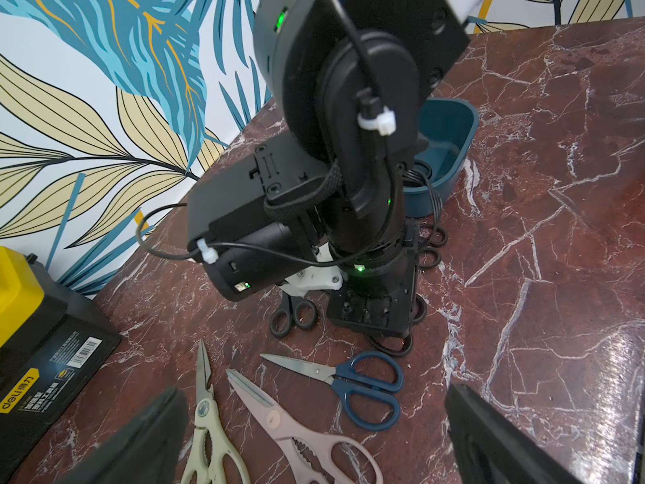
[request] How much space is there between your fingertips and the blue-handled scissors at (349, 383)? Report lengths in millimetres.
[reply] About 208 mm.
[request] To reach the pink scissors at (284, 429), how far do I go left or right, up or down, forward or back? Report lengths in millimetres.
[reply] 32 mm to the left; 199 mm down; 105 mm forward.
[request] How far forward must the end effector still travel before its fingertips come level with the yellow-lidded toolbox at (20, 338)? Report lengths in millimetres.
[reply] About 176 mm.
[request] How much do the fingers need to go left or right to get in line with the yellow-lidded toolbox at (20, 338)? Report lengths in millimetres.
[reply] 349 mm to the left.
